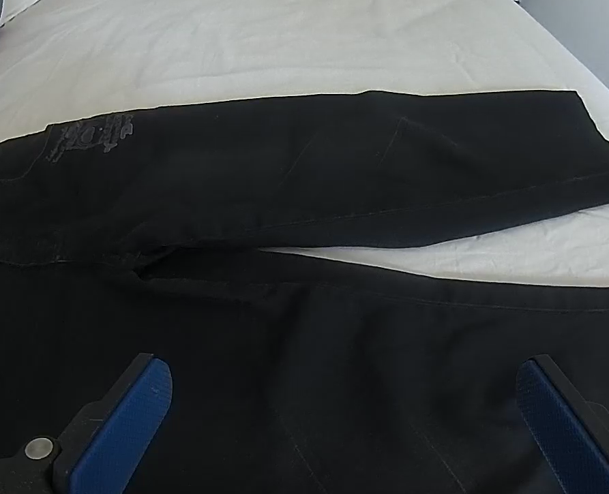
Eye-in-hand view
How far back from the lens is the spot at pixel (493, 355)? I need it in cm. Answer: 23.6 cm
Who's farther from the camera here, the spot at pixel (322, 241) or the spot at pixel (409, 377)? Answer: the spot at pixel (322, 241)
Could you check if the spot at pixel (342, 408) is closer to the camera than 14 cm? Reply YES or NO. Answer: NO
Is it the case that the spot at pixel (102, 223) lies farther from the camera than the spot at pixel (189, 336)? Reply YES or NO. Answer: YES
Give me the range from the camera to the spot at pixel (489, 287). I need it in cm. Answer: 26.9 cm
